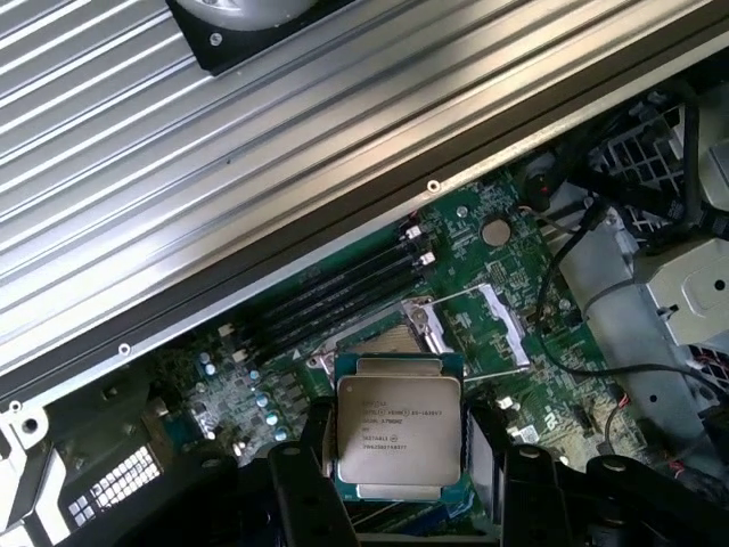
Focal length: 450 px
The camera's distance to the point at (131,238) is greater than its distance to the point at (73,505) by 143 millimeters.
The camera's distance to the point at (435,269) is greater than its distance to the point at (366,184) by 153 millimeters.
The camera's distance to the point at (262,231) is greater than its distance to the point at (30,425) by 169 millimeters.
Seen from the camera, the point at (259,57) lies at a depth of 346 millimeters.
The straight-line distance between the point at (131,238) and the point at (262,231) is 103 millimeters.
